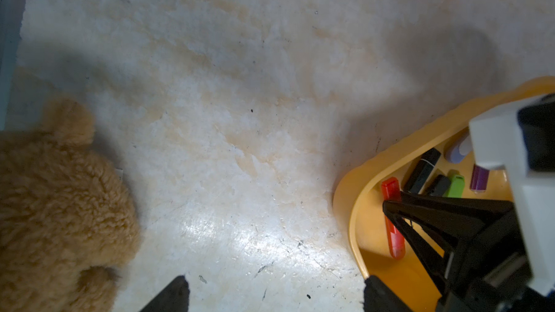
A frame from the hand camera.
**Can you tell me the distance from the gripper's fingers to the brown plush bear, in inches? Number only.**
5.9

